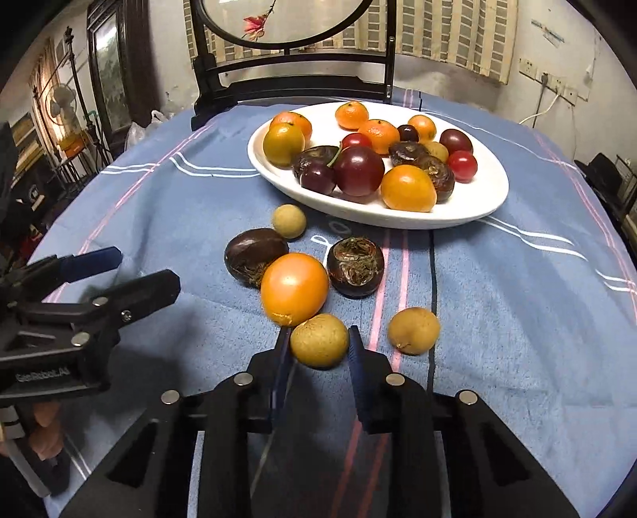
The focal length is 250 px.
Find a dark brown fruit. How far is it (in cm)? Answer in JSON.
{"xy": [251, 252], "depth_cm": 13.0}
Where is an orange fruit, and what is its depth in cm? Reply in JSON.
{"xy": [295, 285], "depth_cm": 11.7}
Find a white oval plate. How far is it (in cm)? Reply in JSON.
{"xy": [474, 200], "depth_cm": 17.7}
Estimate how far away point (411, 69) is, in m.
0.69
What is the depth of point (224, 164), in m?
0.25
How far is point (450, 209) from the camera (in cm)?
17.4
